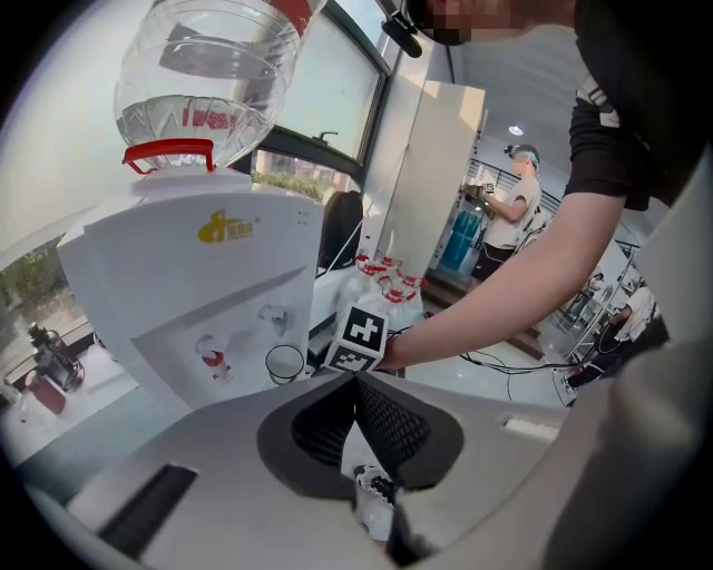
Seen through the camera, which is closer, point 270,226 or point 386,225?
point 270,226

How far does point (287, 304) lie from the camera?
0.294 meters

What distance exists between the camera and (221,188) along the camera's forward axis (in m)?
0.125

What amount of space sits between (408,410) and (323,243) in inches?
39.49

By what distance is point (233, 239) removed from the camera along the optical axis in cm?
14.1

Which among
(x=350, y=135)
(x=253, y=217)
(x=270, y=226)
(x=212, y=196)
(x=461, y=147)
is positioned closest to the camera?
(x=212, y=196)

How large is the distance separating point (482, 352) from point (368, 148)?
1958mm

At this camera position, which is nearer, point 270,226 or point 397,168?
point 270,226

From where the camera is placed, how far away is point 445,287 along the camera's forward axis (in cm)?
199.0

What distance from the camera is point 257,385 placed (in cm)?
31.4

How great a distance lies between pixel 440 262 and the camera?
8.392 ft

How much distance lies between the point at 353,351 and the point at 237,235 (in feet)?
0.595

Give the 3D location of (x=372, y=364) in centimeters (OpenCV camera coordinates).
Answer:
(2.4, 10.2, 20.5)

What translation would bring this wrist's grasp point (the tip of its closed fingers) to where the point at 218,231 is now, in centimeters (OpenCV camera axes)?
(-13.1, -10.3, 1.4)

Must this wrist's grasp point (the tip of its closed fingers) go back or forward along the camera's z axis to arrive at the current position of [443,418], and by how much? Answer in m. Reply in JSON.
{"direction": "back", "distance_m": 0.063}

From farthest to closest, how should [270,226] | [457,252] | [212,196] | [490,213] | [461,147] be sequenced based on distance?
[457,252], [490,213], [461,147], [270,226], [212,196]

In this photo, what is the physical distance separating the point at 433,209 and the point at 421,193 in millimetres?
142

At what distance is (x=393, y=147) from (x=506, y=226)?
3.198ft

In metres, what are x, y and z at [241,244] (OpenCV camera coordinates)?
(-0.116, -0.043, 0.151)

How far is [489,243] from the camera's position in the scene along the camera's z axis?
3.308 feet

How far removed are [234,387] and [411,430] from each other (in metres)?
0.357

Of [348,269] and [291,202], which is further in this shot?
[348,269]

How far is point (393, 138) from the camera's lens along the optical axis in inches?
37.28

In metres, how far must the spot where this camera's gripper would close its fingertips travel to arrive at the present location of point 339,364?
0.123

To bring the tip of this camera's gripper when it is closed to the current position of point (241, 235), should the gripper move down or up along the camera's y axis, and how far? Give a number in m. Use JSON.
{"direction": "up", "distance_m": 0.104}

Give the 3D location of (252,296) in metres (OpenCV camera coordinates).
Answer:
(-0.151, 0.016, 0.226)

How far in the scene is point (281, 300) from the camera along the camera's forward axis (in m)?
0.276
